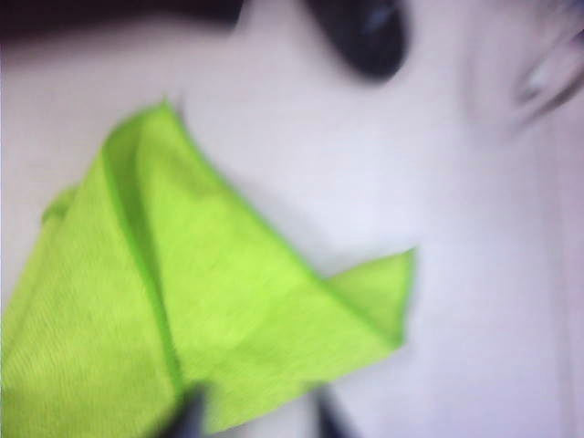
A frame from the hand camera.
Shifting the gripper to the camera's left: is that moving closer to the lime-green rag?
yes

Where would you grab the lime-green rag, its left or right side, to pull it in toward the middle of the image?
right

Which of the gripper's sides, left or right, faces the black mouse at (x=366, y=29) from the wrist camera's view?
right

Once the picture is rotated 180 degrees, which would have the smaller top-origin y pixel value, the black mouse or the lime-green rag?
the lime-green rag

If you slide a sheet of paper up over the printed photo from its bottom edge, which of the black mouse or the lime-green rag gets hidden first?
the lime-green rag

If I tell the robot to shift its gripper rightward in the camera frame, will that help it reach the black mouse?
yes

